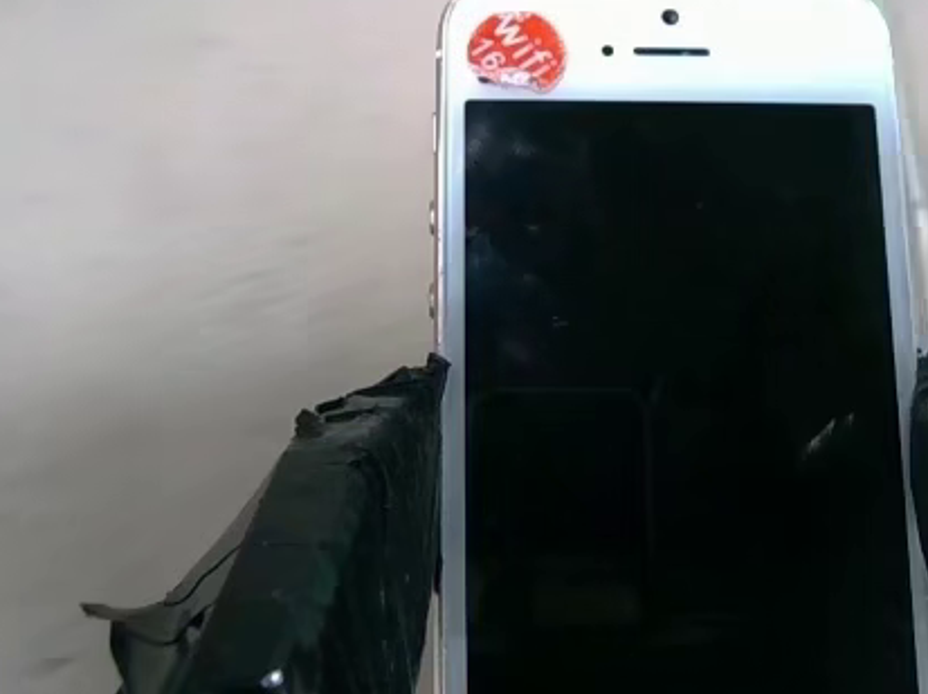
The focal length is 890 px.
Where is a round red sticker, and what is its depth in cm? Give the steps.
Pixel: (513, 50)
Edge pixels: (468, 50), (565, 50)
Span in pixels = 565 − 468 = 97 px
Real span ≈ 1.2 cm
Depth = focal length × real span / span in pixels = 890 × 1.2 / 97 = 11.0 cm
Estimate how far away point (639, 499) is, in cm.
9.7
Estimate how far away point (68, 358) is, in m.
0.117
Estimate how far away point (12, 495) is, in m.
0.112
